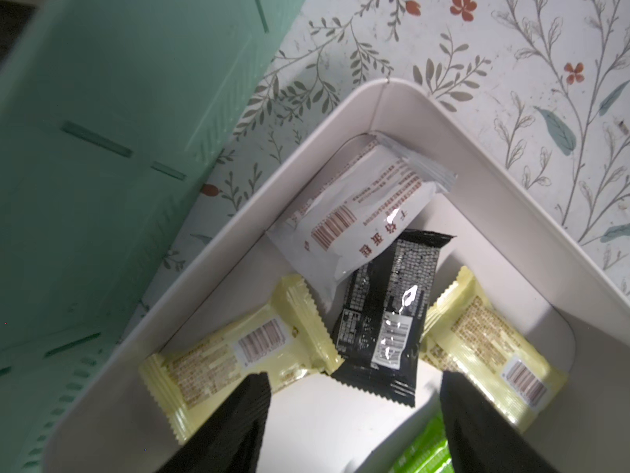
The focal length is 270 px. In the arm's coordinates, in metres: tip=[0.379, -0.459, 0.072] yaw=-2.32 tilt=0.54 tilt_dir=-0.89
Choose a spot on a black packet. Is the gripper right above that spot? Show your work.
Black packet: at (386, 319)
Going straight down, the gripper lands at: (344, 347)
Offset right in the image: about 0.021 m
Offset up in the image: about 0.013 m
Image right, in the arm's axes = (cos(yaw), sin(yaw)) = (cos(-2.32), sin(-2.32)) = (-0.681, -0.732)
Image up, in the arm's axes = (-sin(yaw), cos(yaw)) = (0.732, -0.681)
Move = offset right * image right + offset up * image up = 0.021 * (-0.681, -0.732) + 0.013 * (0.732, -0.681) = (-0.005, -0.024) m
Goal = tip + move = (0.379, -0.459) + (-0.005, -0.024) = (0.374, -0.483) m
Distance to move = sqrt((-0.005)^2 + (-0.024)^2) = 0.025 m
Lined up (within 0.02 m)? 0.025 >= 0.02, so no
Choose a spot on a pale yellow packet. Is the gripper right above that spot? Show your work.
Pale yellow packet: at (235, 356)
Going straight down, the gripper lands at: (344, 347)
Offset right in the image: about -0.055 m
Offset up in the image: about -0.004 m
Image right, in the arm's axes = (cos(yaw), sin(yaw)) = (cos(-2.32), sin(-2.32)) = (-0.681, -0.732)
Image up, in the arm's axes = (-sin(yaw), cos(yaw)) = (0.732, -0.681)
Move = offset right * image right + offset up * image up = -0.055 * (-0.681, -0.732) + (-0.004) * (0.732, -0.681) = (0.035, 0.043) m
Goal = tip + move = (0.379, -0.459) + (0.035, 0.043) = (0.414, -0.416) m
Distance to move = sqrt(0.035^2 + 0.043^2) = 0.055 m
Lined up (within 0.02 m)? 0.055 >= 0.02, so no
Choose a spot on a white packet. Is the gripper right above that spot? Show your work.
White packet: at (353, 216)
Going straight down, the gripper lands at: (344, 347)
Offset right in the image: about 0.004 m
Offset up in the image: about 0.061 m
Image right, in the arm's axes = (cos(yaw), sin(yaw)) = (cos(-2.32), sin(-2.32)) = (-0.681, -0.732)
Image up, in the arm's axes = (-sin(yaw), cos(yaw)) = (0.732, -0.681)
Move = offset right * image right + offset up * image up = 0.004 * (-0.681, -0.732) + 0.061 * (0.732, -0.681) = (0.042, -0.044) m
Goal = tip + move = (0.379, -0.459) + (0.042, -0.044) = (0.421, -0.503) m
Distance to move = sqrt(0.042^2 + (-0.044)^2) = 0.061 m
Lined up (within 0.02 m)? 0.061 >= 0.02, so no
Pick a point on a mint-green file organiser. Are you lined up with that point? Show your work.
Mint-green file organiser: at (97, 183)
Going straight down, the gripper lands at: (344, 347)
Offset right in the image: about -0.083 m
Offset up in the image: about 0.065 m
Image right, in the arm's axes = (cos(yaw), sin(yaw)) = (cos(-2.32), sin(-2.32)) = (-0.681, -0.732)
Image up, in the arm's axes = (-sin(yaw), cos(yaw)) = (0.732, -0.681)
Move = offset right * image right + offset up * image up = -0.083 * (-0.681, -0.732) + 0.065 * (0.732, -0.681) = (0.104, 0.016) m
Goal = tip + move = (0.379, -0.459) + (0.104, 0.016) = (0.483, -0.443) m
Distance to move = sqrt(0.104^2 + 0.016^2) = 0.105 m
Lined up (within 0.02 m)? 0.105 >= 0.02, so no
